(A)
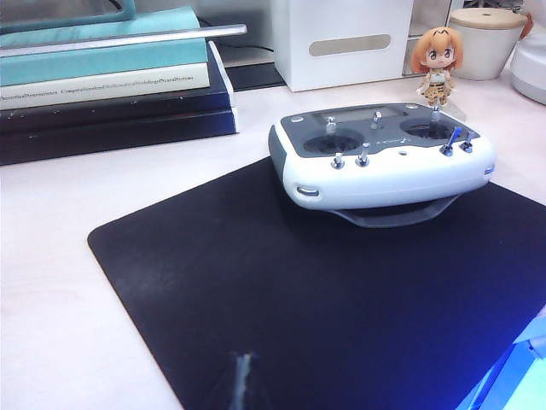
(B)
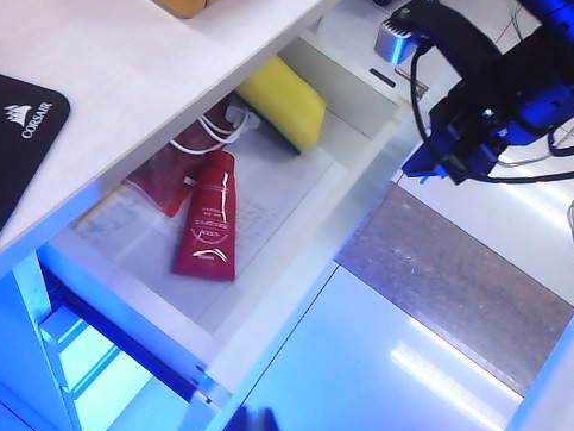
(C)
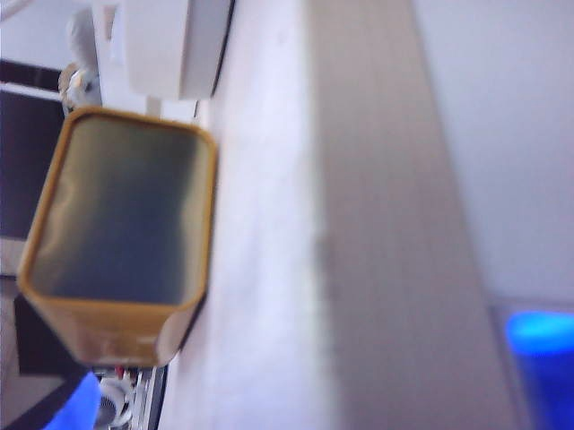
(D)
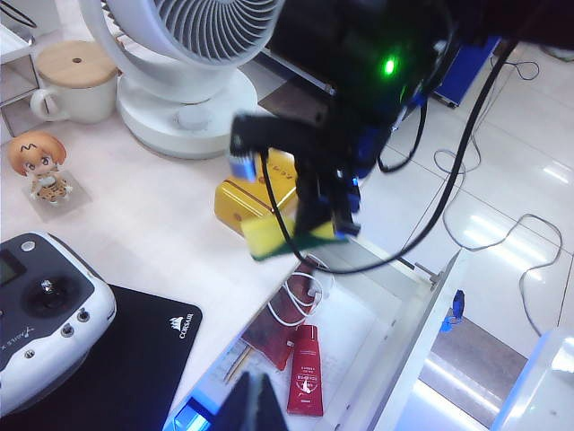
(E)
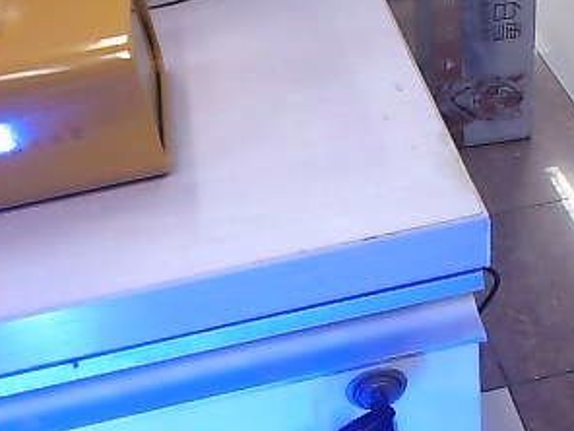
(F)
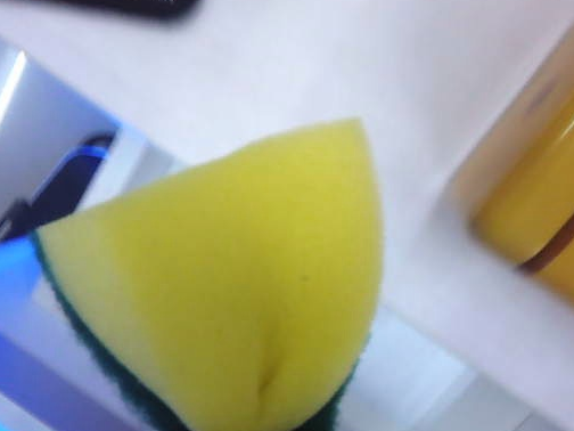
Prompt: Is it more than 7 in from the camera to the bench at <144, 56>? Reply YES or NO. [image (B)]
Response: YES

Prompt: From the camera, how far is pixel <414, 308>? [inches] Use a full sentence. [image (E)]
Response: From the lens, pixel <414, 308> is about 12.8 in away.

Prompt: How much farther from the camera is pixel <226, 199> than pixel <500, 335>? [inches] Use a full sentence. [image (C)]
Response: The depth offset of pixel <226, 199> relative to pixel <500, 335> is 3.4 in.

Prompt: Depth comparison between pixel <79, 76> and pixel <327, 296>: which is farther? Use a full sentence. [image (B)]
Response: Of the pair pixel <79, 76> and pixel <327, 296>, the one farther out is pixel <327, 296>.

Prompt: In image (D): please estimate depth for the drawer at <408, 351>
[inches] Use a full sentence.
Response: The z-distance from the camera to the drawer at <408, 351> is 21.2 in.

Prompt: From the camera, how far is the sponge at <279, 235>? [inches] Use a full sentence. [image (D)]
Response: The camera sees the sponge at <279, 235> at a depth of 15.5 in.

